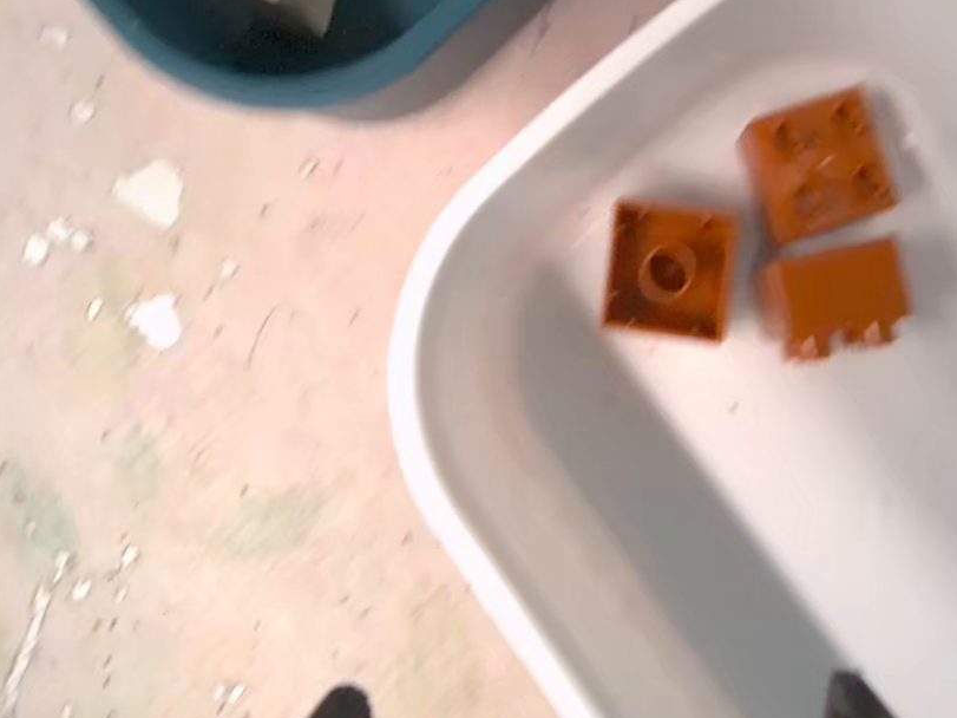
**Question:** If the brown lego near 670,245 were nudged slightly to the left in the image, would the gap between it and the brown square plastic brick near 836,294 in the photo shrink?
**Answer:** No.

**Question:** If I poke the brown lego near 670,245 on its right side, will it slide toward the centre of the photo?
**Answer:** Yes.

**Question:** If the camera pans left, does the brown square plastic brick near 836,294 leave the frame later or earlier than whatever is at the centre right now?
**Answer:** Earlier.

